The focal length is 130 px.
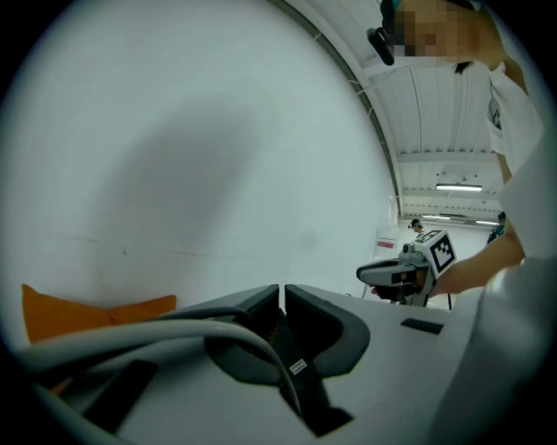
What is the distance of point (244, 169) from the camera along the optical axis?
13.29 inches

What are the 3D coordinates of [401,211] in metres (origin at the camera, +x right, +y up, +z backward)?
(4.734, 0.407, -4.004)

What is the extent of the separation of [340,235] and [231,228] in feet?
2.02

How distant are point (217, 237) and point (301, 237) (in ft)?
1.01

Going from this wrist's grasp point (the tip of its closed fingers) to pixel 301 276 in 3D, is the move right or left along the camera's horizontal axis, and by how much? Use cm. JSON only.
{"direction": "right", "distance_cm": 8.3}

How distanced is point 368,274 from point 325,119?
762mm

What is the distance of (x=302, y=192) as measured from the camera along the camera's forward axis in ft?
1.60

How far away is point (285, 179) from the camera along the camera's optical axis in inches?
16.99

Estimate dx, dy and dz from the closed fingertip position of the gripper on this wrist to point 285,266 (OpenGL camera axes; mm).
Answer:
(15, -105, -343)

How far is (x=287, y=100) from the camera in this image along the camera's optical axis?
1.363 ft

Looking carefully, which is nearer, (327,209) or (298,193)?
(298,193)

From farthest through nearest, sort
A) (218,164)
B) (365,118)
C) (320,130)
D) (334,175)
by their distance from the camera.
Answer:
(365,118)
(334,175)
(320,130)
(218,164)

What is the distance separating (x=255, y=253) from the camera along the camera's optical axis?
0.37 meters

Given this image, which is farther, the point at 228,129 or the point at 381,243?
the point at 381,243

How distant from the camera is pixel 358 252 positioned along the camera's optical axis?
95.2 centimetres

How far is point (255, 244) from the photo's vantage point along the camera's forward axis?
373mm

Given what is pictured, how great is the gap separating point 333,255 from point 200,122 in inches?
30.55

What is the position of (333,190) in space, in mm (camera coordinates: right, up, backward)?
(278, 161, -635)

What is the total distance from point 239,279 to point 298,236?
0.26 metres

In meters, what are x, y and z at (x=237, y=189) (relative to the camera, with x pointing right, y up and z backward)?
(-0.111, 0.087, -0.330)

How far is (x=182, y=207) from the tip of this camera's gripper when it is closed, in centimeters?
27.5

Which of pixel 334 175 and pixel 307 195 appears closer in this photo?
pixel 307 195

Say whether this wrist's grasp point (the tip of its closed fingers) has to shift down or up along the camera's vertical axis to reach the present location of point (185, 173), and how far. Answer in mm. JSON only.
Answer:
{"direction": "up", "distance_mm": 162}

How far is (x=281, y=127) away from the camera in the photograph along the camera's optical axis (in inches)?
16.08

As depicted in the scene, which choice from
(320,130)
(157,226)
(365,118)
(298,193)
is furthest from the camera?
(365,118)

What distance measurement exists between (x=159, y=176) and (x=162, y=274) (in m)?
0.21

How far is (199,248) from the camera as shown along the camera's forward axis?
27.6 cm
